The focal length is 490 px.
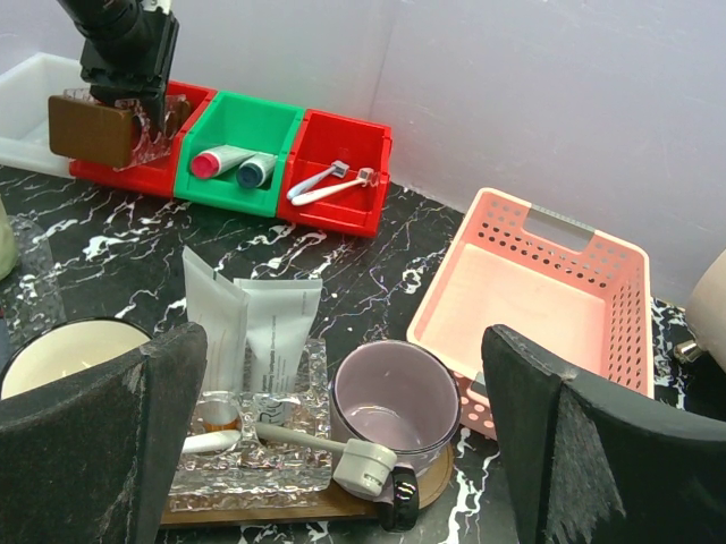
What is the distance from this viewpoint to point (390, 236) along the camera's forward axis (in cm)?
63.7

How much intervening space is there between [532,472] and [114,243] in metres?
0.536

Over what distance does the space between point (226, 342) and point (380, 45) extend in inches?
20.16

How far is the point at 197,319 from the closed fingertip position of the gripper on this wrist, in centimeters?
16.4

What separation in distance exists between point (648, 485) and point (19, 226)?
62.2cm

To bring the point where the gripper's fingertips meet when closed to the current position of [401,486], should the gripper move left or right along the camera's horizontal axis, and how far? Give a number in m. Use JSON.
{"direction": "right", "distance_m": 0.029}

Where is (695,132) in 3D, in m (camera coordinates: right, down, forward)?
(0.376, -0.158, 0.548)

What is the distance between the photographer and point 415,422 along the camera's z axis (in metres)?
0.383

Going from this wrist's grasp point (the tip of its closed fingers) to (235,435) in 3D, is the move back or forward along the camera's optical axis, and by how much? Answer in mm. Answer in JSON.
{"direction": "forward", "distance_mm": 145}

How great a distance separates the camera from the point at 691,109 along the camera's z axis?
539mm

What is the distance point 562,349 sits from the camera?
54.1 centimetres

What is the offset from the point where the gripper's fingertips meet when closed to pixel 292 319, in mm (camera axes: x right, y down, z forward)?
(-36, 9, 146)

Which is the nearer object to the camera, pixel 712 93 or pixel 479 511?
pixel 479 511

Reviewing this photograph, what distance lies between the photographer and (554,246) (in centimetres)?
60.6

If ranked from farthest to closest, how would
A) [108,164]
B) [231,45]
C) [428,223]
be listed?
[231,45] → [428,223] → [108,164]

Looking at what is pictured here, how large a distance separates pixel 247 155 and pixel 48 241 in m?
0.264

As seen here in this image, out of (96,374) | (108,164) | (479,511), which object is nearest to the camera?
(96,374)

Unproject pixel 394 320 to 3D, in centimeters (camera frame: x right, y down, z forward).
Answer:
(3.4, 5.2, 53.1)

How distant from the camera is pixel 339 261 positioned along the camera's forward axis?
0.584m

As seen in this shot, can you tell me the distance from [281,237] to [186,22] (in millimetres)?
419

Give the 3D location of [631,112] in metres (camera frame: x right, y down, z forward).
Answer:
(0.312, -0.185, 0.566)

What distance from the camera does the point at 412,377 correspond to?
37.1 centimetres

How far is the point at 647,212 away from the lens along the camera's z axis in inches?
24.33

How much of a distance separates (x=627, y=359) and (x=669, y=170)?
256mm

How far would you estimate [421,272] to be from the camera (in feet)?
1.954

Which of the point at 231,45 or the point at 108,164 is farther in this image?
the point at 231,45

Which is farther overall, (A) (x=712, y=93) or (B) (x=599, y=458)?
(A) (x=712, y=93)
